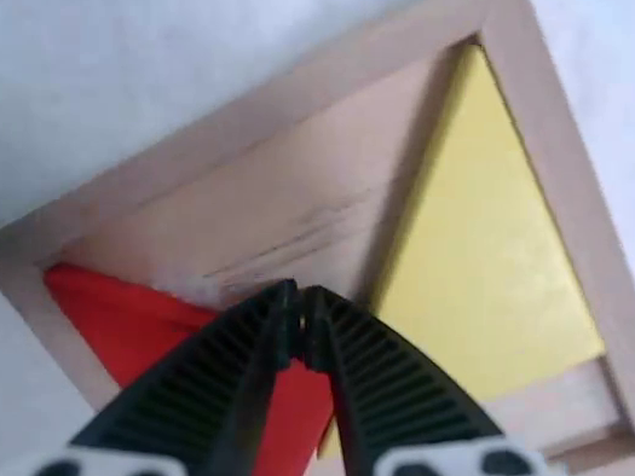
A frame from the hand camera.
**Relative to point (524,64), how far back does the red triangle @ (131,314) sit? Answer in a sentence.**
In this image, the red triangle @ (131,314) is behind point (524,64) by roughly 0.026 m.

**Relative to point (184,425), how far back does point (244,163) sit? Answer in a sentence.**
In this image, point (244,163) is behind point (184,425) by roughly 0.029 m.

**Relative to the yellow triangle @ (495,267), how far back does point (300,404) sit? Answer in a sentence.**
In this image, point (300,404) is behind the yellow triangle @ (495,267) by roughly 0.020 m.

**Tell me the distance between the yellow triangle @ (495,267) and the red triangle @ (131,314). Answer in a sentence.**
The straight-line distance between the yellow triangle @ (495,267) and the red triangle @ (131,314) is 0.085 m.

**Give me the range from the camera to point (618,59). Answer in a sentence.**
Point (618,59) lies at roughly 0.103 m from the camera.

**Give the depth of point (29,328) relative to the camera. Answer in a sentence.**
Measured from the camera, point (29,328) is 0.136 m away.

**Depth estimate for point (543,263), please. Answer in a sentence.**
Relative to the camera, point (543,263) sits at a depth of 0.121 m.

